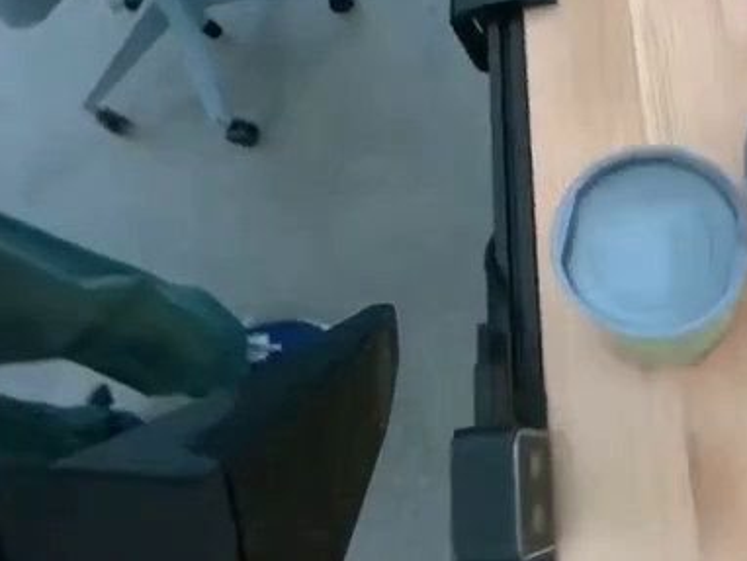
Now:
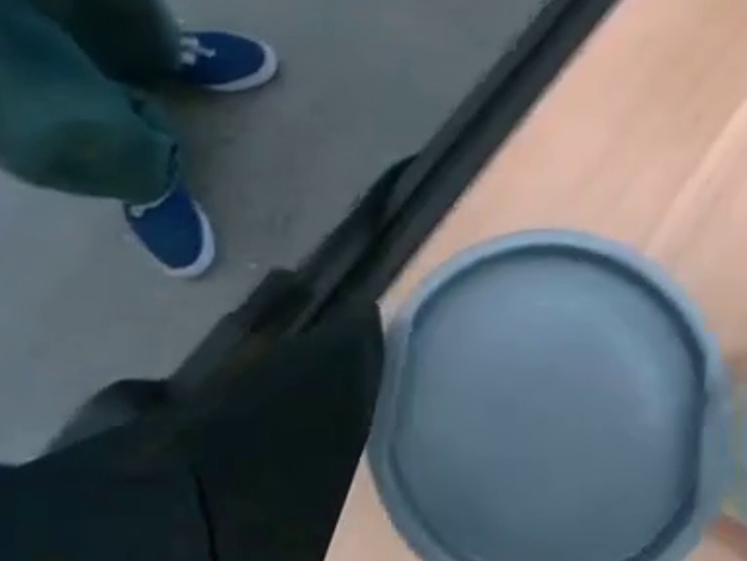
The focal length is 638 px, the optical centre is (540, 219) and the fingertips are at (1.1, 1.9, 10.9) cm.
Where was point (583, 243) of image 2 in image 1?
[610, 157]
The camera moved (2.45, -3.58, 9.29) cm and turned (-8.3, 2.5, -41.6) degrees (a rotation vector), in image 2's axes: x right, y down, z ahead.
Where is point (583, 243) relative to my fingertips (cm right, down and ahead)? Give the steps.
Same point in image 1: (610, 157)
Lens distortion: small
Corrected for the turn = (610, 157) rotated by (8.3, -2.5, 41.6) degrees = (641, 124)
Shift in y = 124 - 243 = -119 px
Pixels from centre = 124 - 219 = -95 px
Depth = (focal length * move down - pixels from centre * move ahead) / shift = (638 * (-3.58) - (-95) * 9.29) / (-119) = (-2284.04 - (-882.55)) / (-119) = -1401.49 / (-119) = 11.8 cm
Right of the camera = (x - centre x) * depth / focal length = (583 - 540) * 11.8 / 638 = 0.8 cm
Down from the camera = (y - centre y) * depth / focal length = (243 - 219) * 11.8 / 638 = 0.4 cm
From the fingertips = (right, down, depth) - fingertips = (0.8, 0.4, 11.8) - (1.1, 1.9, 10.9) = (-0.3, -1.5, 0.9) cm
Between the fingers? maybe
